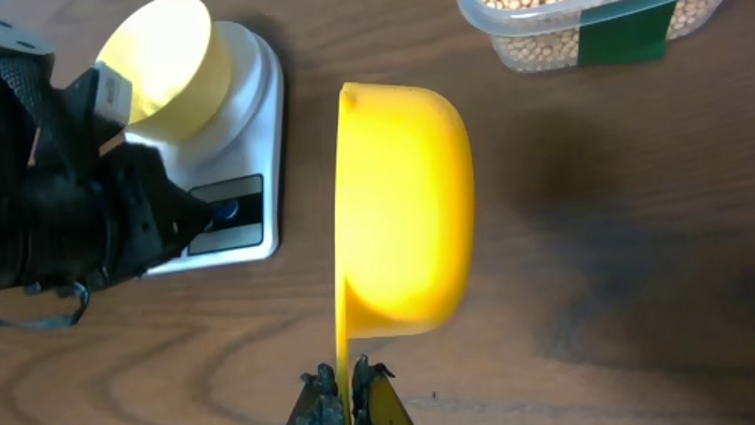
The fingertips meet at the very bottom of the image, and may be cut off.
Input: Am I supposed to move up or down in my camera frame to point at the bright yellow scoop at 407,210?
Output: Up.
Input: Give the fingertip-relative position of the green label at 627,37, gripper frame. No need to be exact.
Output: Right by 169 millimeters, up by 59 millimeters and forward by 235 millimeters.
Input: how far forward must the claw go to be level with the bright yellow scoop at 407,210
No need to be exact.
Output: 19 millimeters.
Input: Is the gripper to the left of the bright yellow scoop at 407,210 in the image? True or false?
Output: True.
